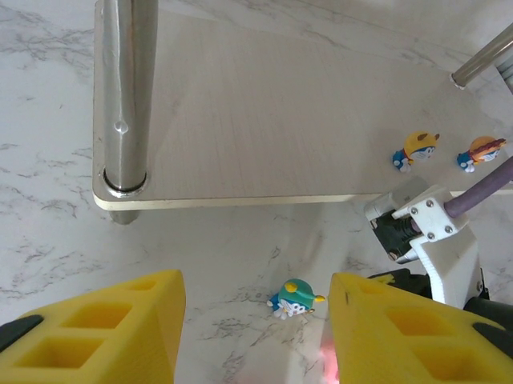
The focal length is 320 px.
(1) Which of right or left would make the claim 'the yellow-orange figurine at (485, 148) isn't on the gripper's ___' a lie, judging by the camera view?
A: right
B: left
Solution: A
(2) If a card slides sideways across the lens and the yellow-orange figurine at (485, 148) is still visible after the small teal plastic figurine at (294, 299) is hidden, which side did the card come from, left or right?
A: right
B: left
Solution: B
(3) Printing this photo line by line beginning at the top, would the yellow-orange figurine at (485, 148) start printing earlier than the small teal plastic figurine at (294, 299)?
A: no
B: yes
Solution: B
